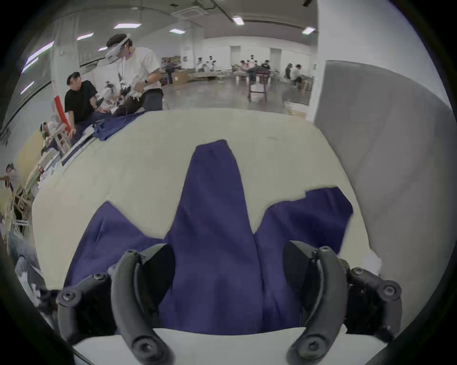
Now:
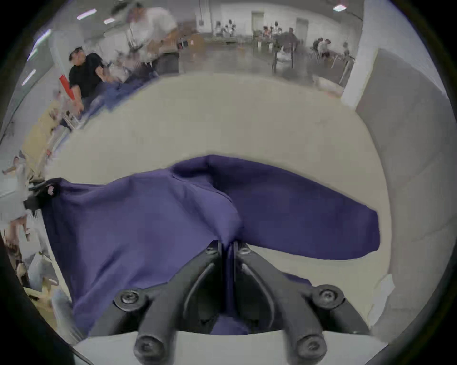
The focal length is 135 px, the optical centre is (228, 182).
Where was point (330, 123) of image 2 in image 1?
[284, 137]
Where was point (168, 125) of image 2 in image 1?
[152, 152]
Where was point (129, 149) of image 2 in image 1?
[120, 170]
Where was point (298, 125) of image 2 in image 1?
[253, 143]
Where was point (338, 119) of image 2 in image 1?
[293, 133]
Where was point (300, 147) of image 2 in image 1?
[253, 158]
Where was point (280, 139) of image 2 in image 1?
[236, 155]
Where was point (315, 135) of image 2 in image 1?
[268, 148]
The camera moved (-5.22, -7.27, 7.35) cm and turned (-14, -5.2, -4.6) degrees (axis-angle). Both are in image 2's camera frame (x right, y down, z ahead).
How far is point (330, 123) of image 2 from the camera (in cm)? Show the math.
Match in image 1: (284, 137)
Lens distortion: too large to triangulate
Estimated depth: about 32.6 cm
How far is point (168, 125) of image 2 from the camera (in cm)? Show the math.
Match in image 1: (152, 152)
Lens distortion: too large to triangulate
Estimated depth: about 34.9 cm
